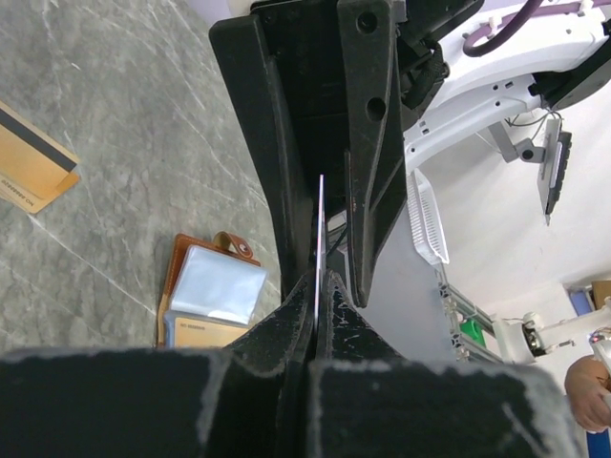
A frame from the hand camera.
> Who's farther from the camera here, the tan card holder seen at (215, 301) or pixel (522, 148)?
pixel (522, 148)
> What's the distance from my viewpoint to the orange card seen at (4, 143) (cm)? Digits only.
32.8
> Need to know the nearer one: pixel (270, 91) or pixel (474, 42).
pixel (270, 91)
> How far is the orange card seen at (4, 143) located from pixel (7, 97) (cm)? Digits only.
4.7
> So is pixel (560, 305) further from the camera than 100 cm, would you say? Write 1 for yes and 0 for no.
1
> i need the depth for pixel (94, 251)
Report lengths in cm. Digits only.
34.8
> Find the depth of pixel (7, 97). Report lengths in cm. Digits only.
34.9
